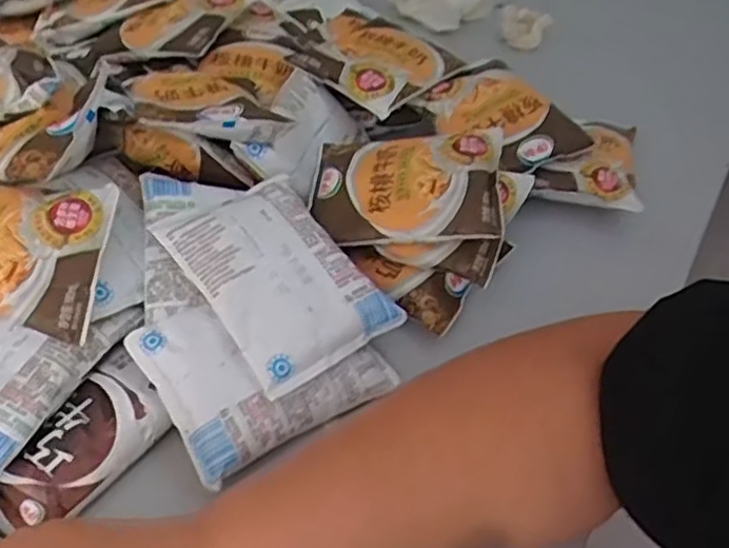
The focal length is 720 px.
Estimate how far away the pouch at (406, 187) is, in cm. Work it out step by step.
Edges: (311, 193), (498, 183)
Real size ≈ 12.4 cm
Apparent size = √((498 - 311)² + (193 - 183)²) = 187 px
Depth = focal length · real size / apparent size = 720 · 12.4 / 187 = 47.7 cm
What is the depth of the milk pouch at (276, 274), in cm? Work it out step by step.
Edges: (226, 200), (340, 361)
Real size ≈ 11.8 cm
Apparent size = √((340 - 226)² + (361 - 200)²) = 197 px
Depth = focal length · real size / apparent size = 720 · 11.8 / 197 = 43.1 cm
